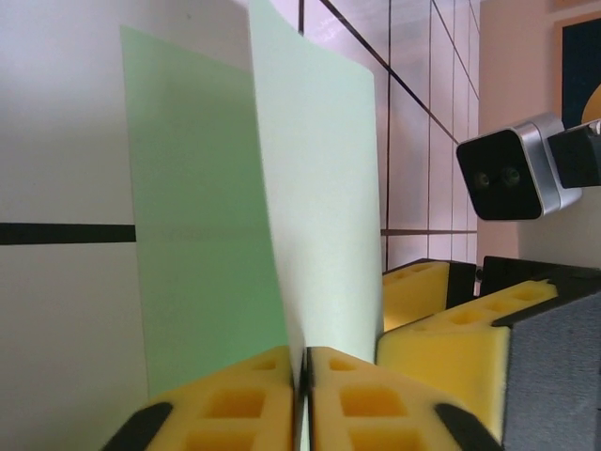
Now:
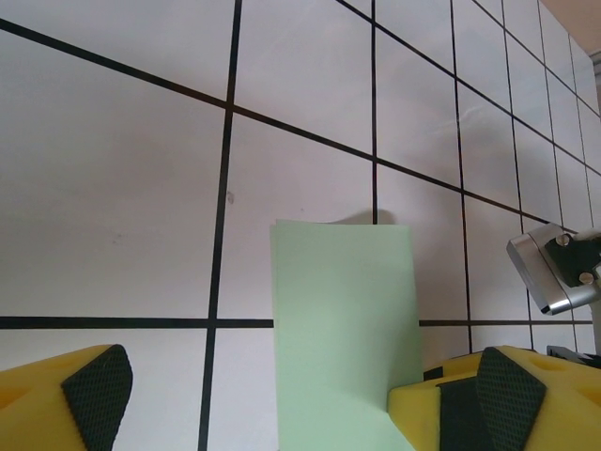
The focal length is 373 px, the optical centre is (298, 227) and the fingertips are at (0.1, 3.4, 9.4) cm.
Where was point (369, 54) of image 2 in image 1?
out of view
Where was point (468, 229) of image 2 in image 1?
[391, 114]
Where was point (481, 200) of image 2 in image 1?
[403, 87]
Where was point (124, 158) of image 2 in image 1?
out of view
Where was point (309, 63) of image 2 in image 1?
out of view
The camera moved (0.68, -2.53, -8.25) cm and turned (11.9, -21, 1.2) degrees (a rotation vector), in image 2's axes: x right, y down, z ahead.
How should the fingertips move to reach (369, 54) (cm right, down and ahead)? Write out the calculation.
In image 1: out of view, so can't triangulate
Depth ≈ 24.7 cm
Right of the camera = (x − centre x) × depth ÷ focal length = (369 − 298) × 24.7 ÷ 373 = 4.7 cm
Down from the camera = (y − centre y) × depth ÷ focal length = (54 − 227) × 24.7 ÷ 373 = -11.5 cm
From the fingertips = (right, down, depth) − fingertips = (4.7, -11.5, 24.7) − (0.1, 3.4, 9.4) = (4.6, -14.9, 15.3) cm
Is that point where the fingertips would close? no
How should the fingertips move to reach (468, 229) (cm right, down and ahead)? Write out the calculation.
In image 1: (391, 114)
Lens distortion: small
Corrected for the turn = (391, 114) rotated by (-11.9, 21, -1.2) degrees = (549, 179)
Parallax in x = 549 − 468 = 81 px
Pixels from centre = 549 − 298 = 251 px
Depth = (focal length × move right − pixels from centre × move ahead) ÷ parallax = (373 × 0.68 − 251 × (-8.25)) ÷ 81 = (253.64 − (-2070.75)) ÷ 81 = 2324.39 ÷ 81 = 28.7 cm
Right of the camera = (x − centre x) × depth ÷ focal length = (468 − 298) × 28.7 ÷ 373 = 13.1 cm
Down from the camera = (y − centre y) × depth ÷ focal length = (229 − 227) × 28.7 ÷ 373 = 0.2 cm
From the fingertips = (right, down, depth) − fingertips = (13.1, 0.2, 28.7) − (0.1, 3.4, 9.4) = (13.0, -3.2, 19.3) cm
Is that point where the fingertips would close? no
